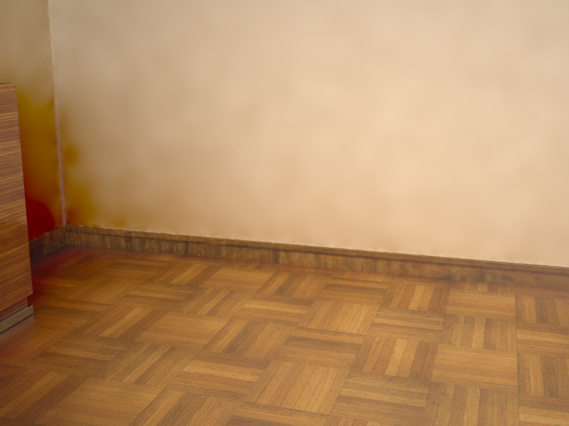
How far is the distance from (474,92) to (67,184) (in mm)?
2067

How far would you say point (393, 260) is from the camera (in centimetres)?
298

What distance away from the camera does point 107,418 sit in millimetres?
1967

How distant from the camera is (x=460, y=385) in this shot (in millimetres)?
2076

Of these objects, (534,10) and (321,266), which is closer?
(534,10)

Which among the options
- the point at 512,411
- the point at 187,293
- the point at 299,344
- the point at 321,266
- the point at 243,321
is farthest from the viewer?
the point at 321,266

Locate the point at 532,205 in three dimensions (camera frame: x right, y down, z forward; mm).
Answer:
(1033, -30, 2725)

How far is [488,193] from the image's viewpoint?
9.08 feet

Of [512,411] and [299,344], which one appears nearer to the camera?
[512,411]

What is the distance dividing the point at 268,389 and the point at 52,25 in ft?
7.04

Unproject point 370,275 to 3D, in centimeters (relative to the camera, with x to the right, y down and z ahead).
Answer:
(38, 28, 298)

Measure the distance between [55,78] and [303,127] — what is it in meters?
1.30

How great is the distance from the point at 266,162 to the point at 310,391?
1261mm

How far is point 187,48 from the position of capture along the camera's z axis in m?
3.03

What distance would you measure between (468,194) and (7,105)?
1.85 m

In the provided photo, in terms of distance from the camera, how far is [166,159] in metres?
3.21

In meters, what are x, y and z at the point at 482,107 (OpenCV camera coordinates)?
(0.82, -0.44, 2.68)

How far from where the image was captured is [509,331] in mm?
2417

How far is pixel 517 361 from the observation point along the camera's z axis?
2.21 meters

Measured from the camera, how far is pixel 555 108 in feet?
8.52

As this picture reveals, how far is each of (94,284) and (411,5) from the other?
1806 millimetres

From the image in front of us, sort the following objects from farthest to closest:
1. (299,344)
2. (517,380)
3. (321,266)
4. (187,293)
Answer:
(321,266), (187,293), (299,344), (517,380)

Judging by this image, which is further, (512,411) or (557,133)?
(557,133)
